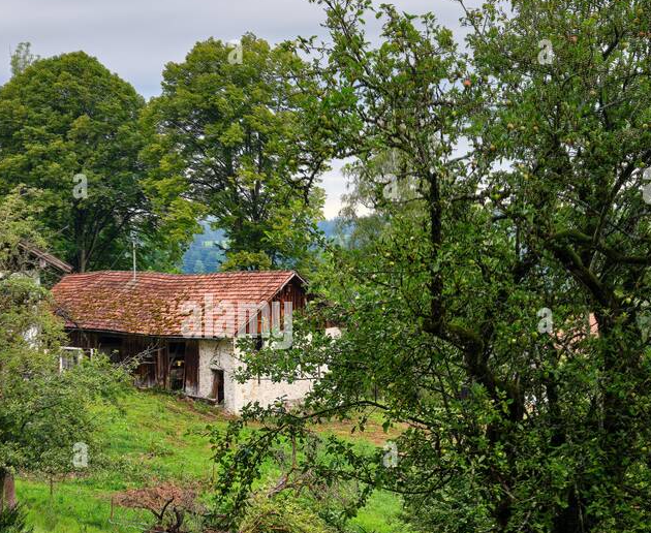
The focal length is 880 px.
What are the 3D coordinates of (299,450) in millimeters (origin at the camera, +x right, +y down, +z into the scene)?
(-330, 2341, 10980)

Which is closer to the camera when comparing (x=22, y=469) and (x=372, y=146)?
(x=372, y=146)

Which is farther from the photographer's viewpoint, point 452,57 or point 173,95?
point 173,95

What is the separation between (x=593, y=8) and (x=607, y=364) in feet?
12.8

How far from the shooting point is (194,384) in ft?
143

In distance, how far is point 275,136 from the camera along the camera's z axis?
31.8 feet

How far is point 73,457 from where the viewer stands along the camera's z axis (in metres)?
20.4

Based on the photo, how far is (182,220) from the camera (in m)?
47.6

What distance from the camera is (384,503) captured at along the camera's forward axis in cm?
3006

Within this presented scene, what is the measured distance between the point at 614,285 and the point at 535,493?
8.64 feet

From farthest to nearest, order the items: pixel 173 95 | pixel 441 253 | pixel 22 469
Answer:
pixel 173 95
pixel 22 469
pixel 441 253

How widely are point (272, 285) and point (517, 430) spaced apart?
34.4 meters

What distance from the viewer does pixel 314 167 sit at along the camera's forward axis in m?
9.54

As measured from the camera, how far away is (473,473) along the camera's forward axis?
8.94 meters

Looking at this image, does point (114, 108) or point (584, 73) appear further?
point (114, 108)

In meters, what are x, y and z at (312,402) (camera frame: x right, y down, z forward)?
(-0.15, 1.59, 10.19)

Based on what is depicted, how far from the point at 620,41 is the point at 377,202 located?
3026 millimetres

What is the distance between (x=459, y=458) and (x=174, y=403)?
110ft

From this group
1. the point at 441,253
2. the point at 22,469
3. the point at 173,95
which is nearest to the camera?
the point at 441,253

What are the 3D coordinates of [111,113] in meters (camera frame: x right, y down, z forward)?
(-14.06, -10.00, 57.71)

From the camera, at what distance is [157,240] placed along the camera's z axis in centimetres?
5875

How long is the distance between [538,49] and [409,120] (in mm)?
1828

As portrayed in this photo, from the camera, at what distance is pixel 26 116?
2207 inches
